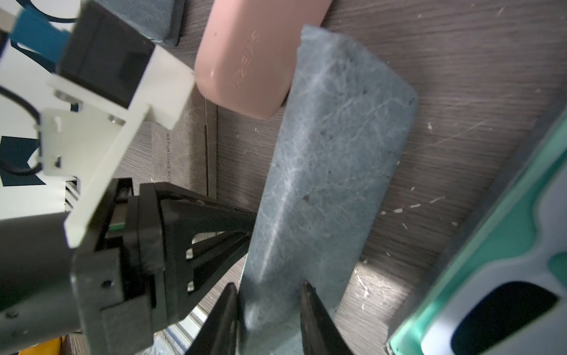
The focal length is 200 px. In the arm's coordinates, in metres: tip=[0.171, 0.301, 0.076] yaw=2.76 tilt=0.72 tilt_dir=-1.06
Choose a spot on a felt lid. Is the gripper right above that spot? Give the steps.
Felt lid: pixel (331, 153)
Where the gripper would land: (275, 292)
Offset right in the picture ~ 0.027 m
Offset up in the picture ~ 0.061 m
Picture right, in the arm's axes = (cos(yaw), sin(yaw)) = (cos(2.76), sin(2.76)) = (-0.928, 0.372)
Picture up, in the arm's axes = (-sin(yaw), cos(yaw)) = (-0.372, -0.928)
Move = offset right * picture right + offset up * picture up = 0.027 * (-0.928, 0.372) + 0.061 * (-0.372, -0.928) = (-0.048, -0.047) m
Goal = tip + move = (0.171, 0.301) + (-0.048, -0.047) = (0.123, 0.254) m
Length of the move = sqrt((-0.048)**2 + (-0.047)**2) = 0.067 m
Lined up (within 0.02 m)? 0.067 >= 0.02, so no
